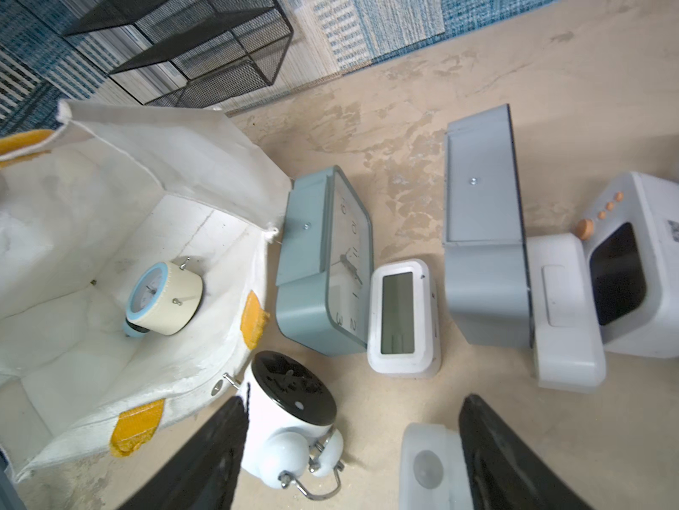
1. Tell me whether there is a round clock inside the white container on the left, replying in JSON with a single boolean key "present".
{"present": true}
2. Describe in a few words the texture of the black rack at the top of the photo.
Fine wire mesh
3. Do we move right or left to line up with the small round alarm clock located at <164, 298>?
left
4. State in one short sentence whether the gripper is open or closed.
The gripper is open.
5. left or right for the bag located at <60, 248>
left
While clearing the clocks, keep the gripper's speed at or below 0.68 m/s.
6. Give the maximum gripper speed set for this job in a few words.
0.68 m/s
